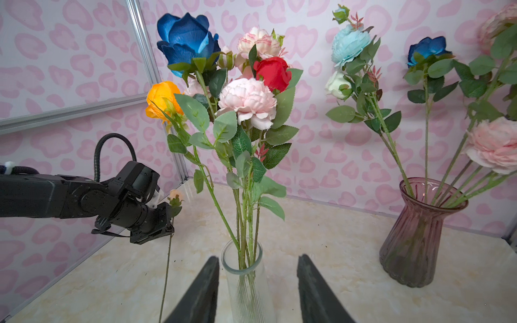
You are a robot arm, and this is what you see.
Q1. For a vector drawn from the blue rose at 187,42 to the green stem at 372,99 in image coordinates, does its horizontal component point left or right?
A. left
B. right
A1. B.

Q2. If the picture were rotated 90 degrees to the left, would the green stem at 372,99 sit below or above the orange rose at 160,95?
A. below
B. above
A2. B.

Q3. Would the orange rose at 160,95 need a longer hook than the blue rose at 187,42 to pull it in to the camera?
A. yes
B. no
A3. A.

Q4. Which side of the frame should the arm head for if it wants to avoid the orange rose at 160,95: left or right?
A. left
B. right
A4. B.

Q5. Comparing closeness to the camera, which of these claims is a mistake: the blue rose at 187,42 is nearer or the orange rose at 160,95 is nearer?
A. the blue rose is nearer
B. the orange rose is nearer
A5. B.

